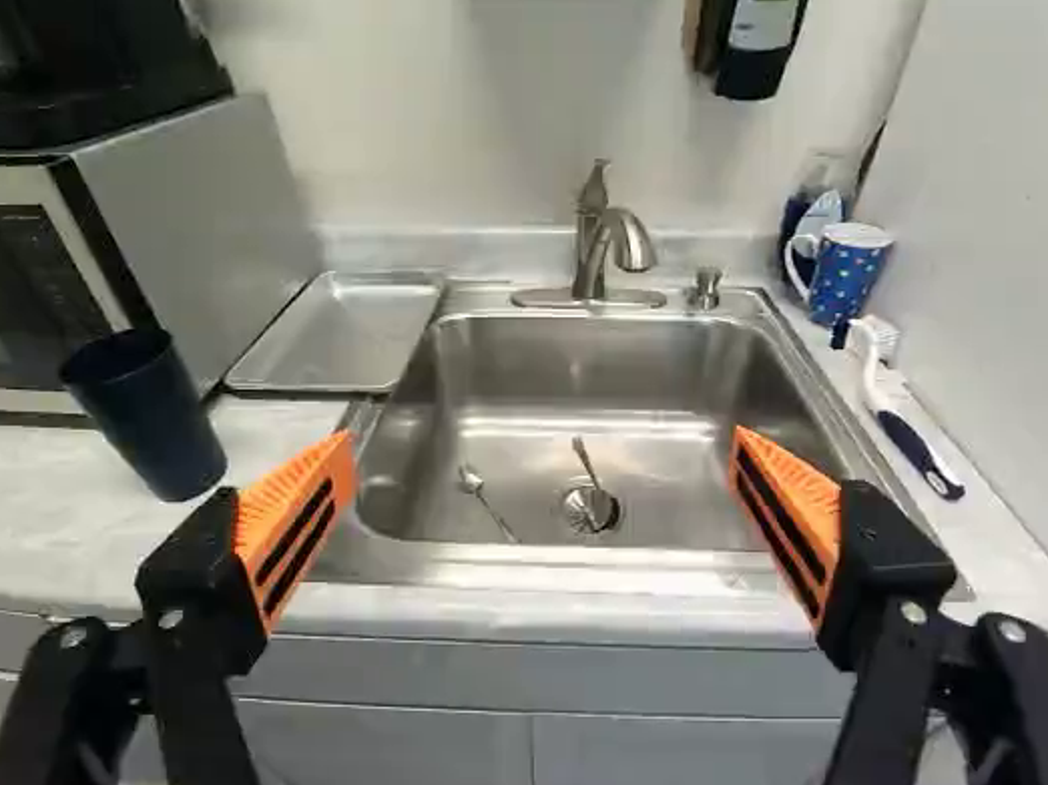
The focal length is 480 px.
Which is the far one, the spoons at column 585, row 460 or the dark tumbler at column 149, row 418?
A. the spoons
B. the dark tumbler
A
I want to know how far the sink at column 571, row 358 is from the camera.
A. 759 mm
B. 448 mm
A
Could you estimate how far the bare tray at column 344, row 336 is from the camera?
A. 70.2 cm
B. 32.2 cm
A
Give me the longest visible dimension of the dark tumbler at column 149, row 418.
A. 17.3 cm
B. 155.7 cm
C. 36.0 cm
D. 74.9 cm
A
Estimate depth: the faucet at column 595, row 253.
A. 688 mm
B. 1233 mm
A
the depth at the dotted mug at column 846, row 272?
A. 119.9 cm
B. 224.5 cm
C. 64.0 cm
C
